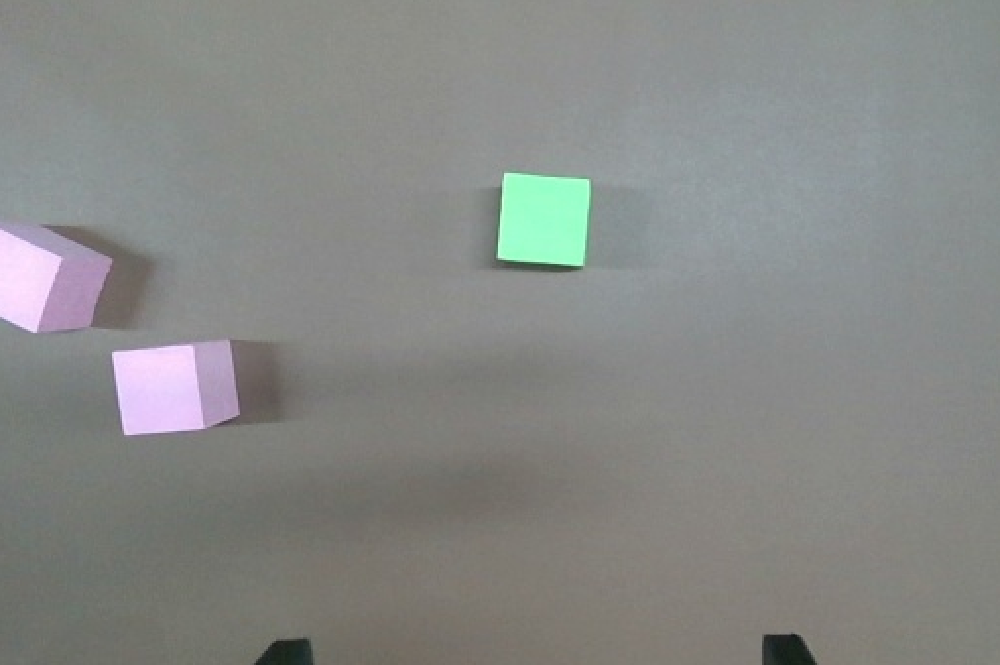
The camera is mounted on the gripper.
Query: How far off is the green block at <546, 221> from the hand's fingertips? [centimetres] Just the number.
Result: 41
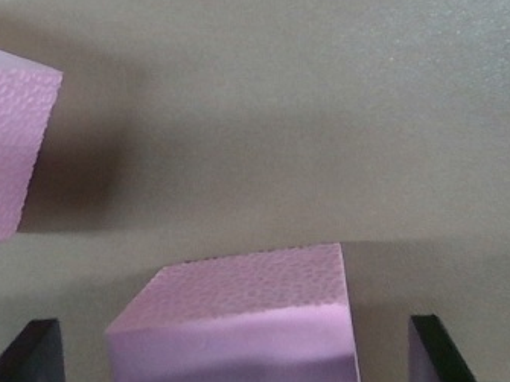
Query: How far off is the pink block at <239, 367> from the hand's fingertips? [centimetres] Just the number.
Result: 2
